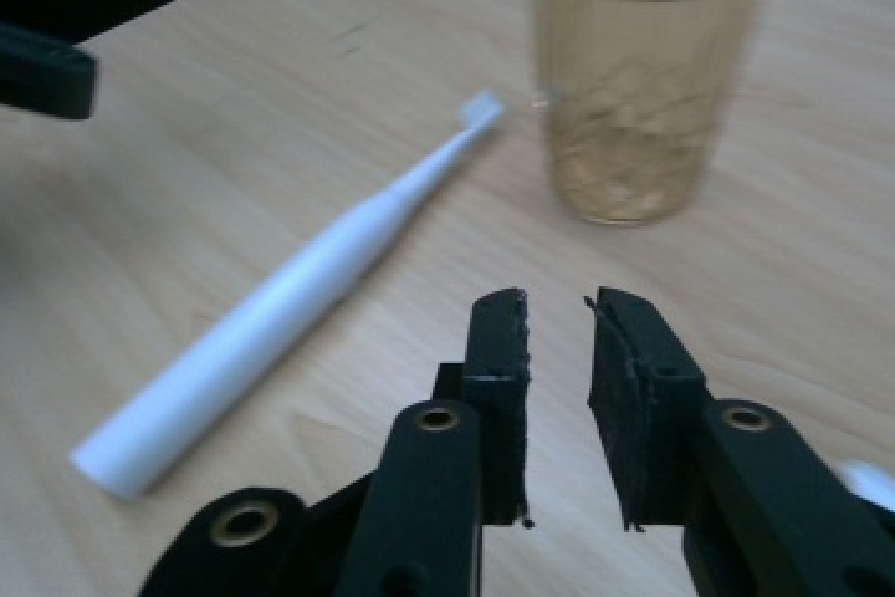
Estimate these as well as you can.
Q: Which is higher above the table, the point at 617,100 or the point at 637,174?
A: The point at 617,100
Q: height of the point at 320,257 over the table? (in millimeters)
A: 19mm
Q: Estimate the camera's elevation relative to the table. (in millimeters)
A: 180mm
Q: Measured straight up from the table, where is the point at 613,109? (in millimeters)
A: 58mm
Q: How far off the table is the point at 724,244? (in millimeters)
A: 0mm
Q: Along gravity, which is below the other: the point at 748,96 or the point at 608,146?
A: The point at 748,96
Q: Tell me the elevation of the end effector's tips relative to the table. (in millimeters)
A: 84mm
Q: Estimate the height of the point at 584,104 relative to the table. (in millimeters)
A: 57mm
